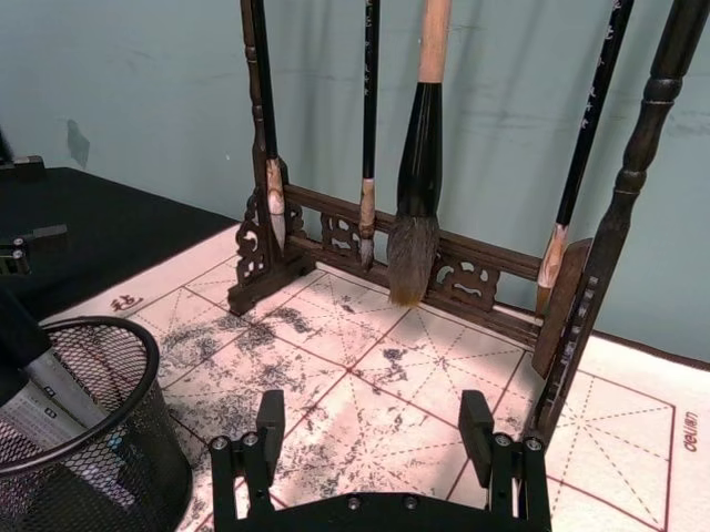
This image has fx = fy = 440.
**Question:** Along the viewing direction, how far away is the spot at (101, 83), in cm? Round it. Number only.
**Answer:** 60

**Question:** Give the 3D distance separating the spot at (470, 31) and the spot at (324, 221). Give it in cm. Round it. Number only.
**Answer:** 18

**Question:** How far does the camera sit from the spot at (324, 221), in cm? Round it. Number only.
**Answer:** 35

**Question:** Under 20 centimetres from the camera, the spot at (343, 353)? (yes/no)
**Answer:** No

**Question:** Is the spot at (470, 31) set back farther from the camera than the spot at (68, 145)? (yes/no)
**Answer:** No

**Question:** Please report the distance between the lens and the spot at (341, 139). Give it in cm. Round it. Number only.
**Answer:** 44

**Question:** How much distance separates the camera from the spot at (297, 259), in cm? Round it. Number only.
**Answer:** 42

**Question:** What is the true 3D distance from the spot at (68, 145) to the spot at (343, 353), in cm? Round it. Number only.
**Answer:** 65

